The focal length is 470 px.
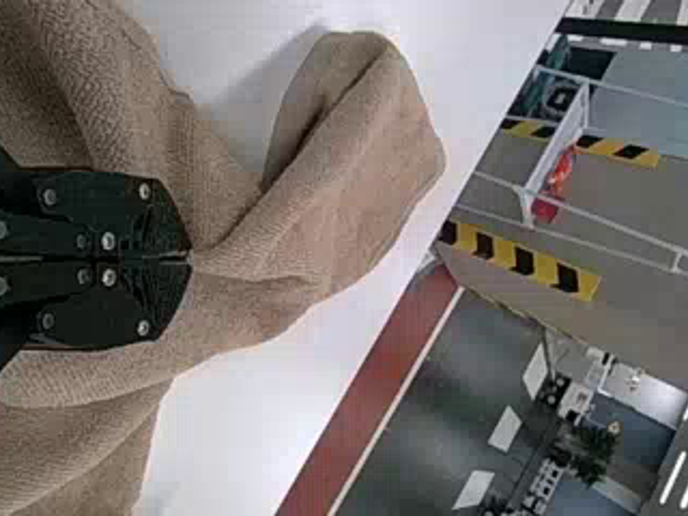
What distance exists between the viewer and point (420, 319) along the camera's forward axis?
271.6cm

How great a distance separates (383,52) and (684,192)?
2.05 metres

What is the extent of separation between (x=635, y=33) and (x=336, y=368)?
187.0cm

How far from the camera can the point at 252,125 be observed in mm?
271

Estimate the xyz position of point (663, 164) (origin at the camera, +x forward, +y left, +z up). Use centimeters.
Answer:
(192.1, -133.1, 39.0)

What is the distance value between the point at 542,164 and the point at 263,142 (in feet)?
5.60

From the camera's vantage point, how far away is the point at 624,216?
1.89m

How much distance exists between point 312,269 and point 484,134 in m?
0.29

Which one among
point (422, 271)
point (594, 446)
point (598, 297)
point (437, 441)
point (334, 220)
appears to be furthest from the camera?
point (594, 446)

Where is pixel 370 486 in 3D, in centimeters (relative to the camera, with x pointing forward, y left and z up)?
(314.7, -18.1, -154.8)

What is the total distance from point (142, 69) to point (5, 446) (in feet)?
0.56

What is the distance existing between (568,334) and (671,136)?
108.0 cm

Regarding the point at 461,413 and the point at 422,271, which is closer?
the point at 422,271

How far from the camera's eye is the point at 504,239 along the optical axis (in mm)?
2060

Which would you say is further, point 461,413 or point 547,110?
point 461,413

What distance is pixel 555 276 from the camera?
193.3cm

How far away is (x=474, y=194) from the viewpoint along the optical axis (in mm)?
2189

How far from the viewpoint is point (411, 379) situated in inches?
117.31

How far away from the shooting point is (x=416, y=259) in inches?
19.22

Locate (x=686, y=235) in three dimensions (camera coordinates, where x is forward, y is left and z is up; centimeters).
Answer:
(177.0, -131.8, 8.7)

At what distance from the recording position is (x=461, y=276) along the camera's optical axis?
2.65 meters

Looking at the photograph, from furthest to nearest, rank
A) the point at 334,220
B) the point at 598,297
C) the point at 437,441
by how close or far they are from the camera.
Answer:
1. the point at 437,441
2. the point at 598,297
3. the point at 334,220

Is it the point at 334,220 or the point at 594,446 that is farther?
the point at 594,446
